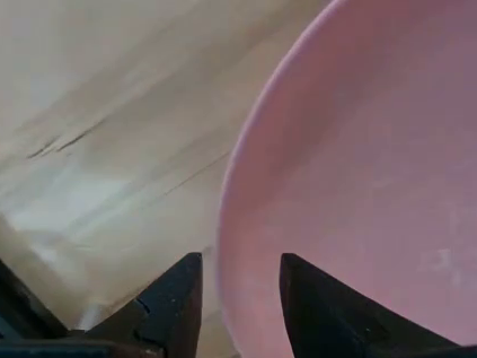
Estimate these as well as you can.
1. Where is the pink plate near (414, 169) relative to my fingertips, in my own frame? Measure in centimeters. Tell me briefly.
Travel 6.5 cm to the right, 2.2 cm up and 3.6 cm forward.
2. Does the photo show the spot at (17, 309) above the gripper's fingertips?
No.
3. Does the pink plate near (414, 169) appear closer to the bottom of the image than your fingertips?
No.
